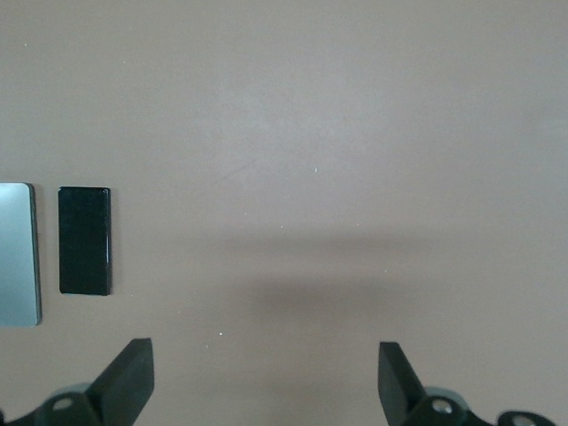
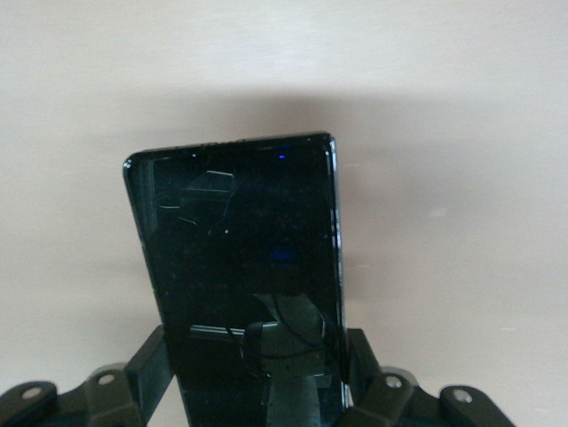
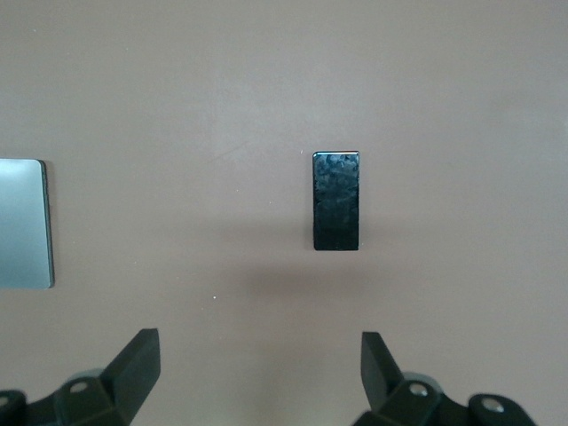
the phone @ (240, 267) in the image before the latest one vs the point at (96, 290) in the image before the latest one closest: the phone @ (240, 267) in the image before the latest one
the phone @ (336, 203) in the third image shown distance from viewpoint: 53.9 centimetres
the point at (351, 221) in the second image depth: 19.9 centimetres
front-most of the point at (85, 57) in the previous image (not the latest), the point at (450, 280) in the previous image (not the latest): the point at (85, 57) in the previous image (not the latest)
